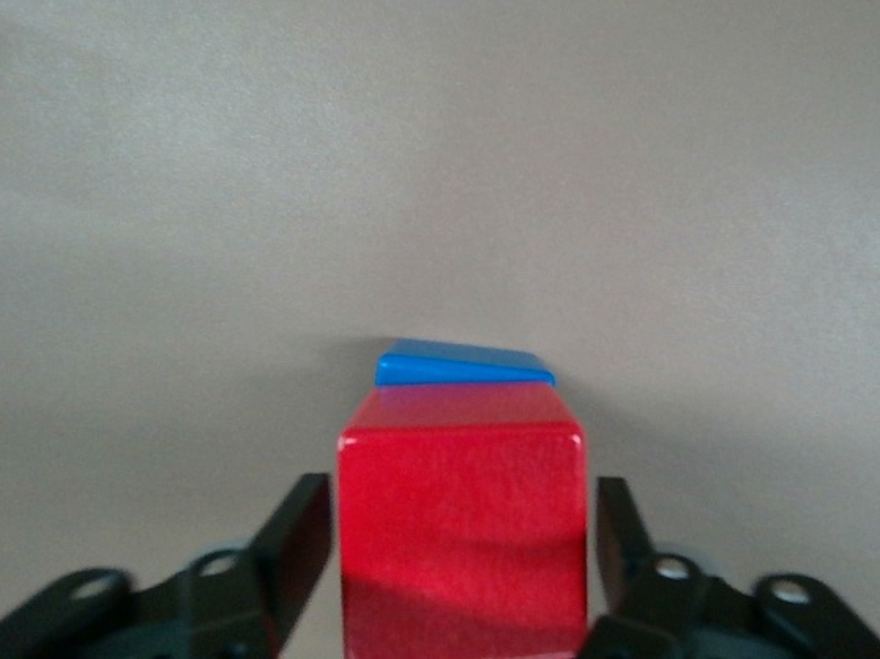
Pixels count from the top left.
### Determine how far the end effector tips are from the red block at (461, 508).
4.4 centimetres

